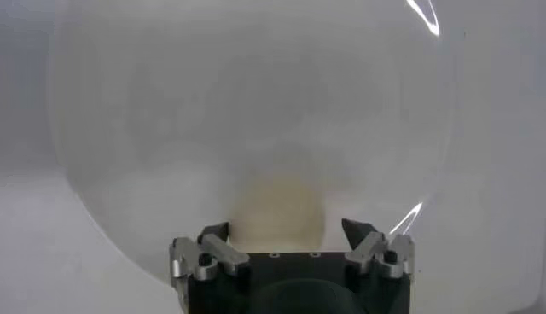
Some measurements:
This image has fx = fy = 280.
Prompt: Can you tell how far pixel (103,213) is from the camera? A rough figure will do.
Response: about 0.21 metres

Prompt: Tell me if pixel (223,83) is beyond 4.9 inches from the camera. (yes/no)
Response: yes

